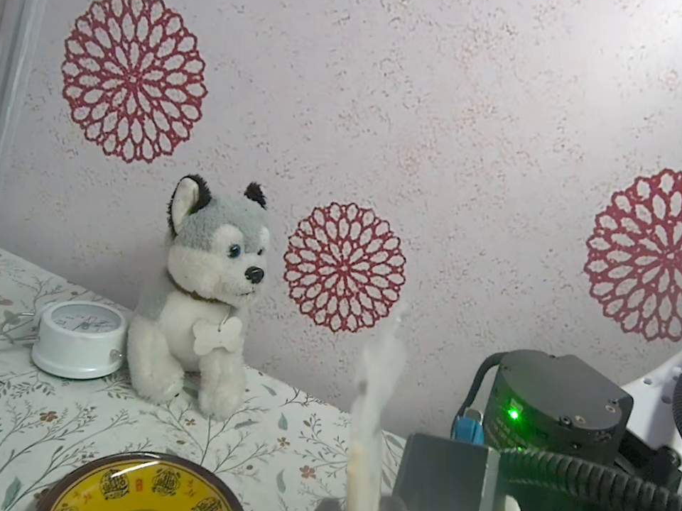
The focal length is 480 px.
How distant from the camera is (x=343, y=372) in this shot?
700 millimetres

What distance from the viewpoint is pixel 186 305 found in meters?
0.532

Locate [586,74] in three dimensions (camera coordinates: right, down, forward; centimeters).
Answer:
(30.6, -21.2, 57.3)

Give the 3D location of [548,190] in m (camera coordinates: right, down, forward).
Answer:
(0.269, -0.080, 0.603)

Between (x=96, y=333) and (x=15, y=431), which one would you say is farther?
(x=96, y=333)

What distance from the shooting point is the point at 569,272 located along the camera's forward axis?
0.614 m

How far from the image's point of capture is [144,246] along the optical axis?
0.734 m

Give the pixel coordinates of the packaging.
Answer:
(375, 392)

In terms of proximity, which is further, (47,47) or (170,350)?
(47,47)

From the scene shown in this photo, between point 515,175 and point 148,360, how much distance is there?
1.590 ft

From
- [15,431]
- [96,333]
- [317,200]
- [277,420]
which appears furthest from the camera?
[317,200]

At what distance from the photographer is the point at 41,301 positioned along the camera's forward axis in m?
0.613

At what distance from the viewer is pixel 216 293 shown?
0.524 m

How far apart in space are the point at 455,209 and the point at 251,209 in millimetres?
273

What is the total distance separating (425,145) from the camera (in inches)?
24.65

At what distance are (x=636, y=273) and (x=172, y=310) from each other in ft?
1.876

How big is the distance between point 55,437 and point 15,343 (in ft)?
0.472

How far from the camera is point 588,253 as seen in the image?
1.989 feet
